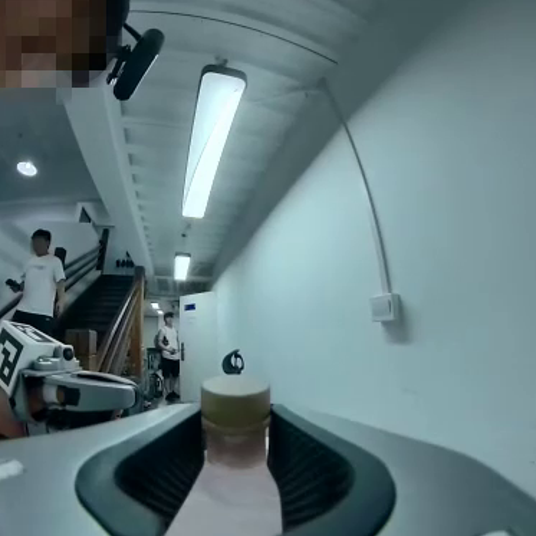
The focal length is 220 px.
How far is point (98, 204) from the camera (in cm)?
535.3
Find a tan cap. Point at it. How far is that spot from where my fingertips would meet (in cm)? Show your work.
Where the fingertips would meet: pixel (225, 403), depth ≈ 10.7 cm
Tan cap: pixel (236, 401), depth ≈ 8.7 cm
Ahead = object depth − fingertip depth = 8.7 − 10.7 = -2.0 cm
Right of the fingertips ≈ 0.6 cm
Down from the fingertips ≈ -1.1 cm
Distance = √(ahead² + right² + down²) = √((-2.0)² + 0.6² + (-1.1)²) = 2.4 cm
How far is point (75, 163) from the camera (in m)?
3.51
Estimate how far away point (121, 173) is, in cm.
138.0
